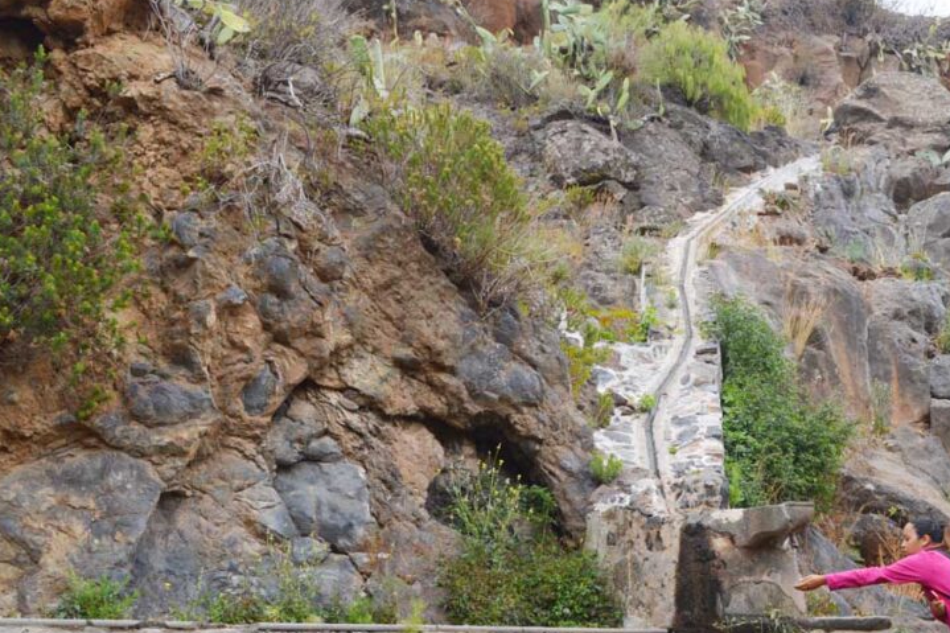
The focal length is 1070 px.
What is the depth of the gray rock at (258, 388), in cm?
800.8
